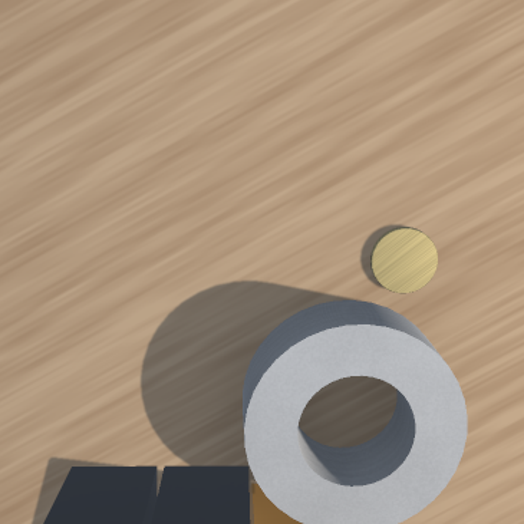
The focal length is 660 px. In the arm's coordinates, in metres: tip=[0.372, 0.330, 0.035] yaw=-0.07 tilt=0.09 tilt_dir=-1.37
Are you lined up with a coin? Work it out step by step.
Coin: at (404, 260)
Where the gripper would land: (194, 278)
Gap right in the image ≈ 0.060 m
Gap up in the image ≈ 0.006 m
Image right, in the arm's axes = (cos(yaw), sin(yaw)) = (cos(-0.07), sin(-0.07)) = (0.998, -0.070)
Image up, in the arm's axes = (-sin(yaw), cos(yaw)) = (0.070, 0.998)
Move = gap right × image right + gap up × image up = 0.060 × (0.998, -0.070) + 0.006 × (0.070, 0.998) = (0.060, 0.002) m
Goal = tip + move = (0.372, 0.330) + (0.060, 0.002) = (0.432, 0.332) m
Distance to move = √(0.060² + 0.002²) = 0.060 m
Lined up (within 0.02 m)? 0.060 ≥ 0.02, so no
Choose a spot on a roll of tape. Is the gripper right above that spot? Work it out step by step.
Roll of tape: at (373, 465)
Where the gripper would land: (194, 278)
Gap right in the image ≈ 0.051 m
Gap up in the image ≈ -0.051 m
Image right, in the arm's axes = (cos(yaw), sin(yaw)) = (cos(-0.07), sin(-0.07)) = (0.998, -0.070)
Image up, in the arm's axes = (-sin(yaw), cos(yaw)) = (0.070, 0.998)
Move = gap right × image right + gap up × image up = 0.051 × (0.998, -0.070) + (-0.051) × (0.070, 0.998) = (0.047, -0.054) m
Goal = tip + move = (0.372, 0.330) + (0.047, -0.054) = (0.419, 0.276) m
Distance to move = √(0.047² + (-0.054)²) = 0.072 m
Lined up (within 0.02 m)? 0.072 ≥ 0.02, so no
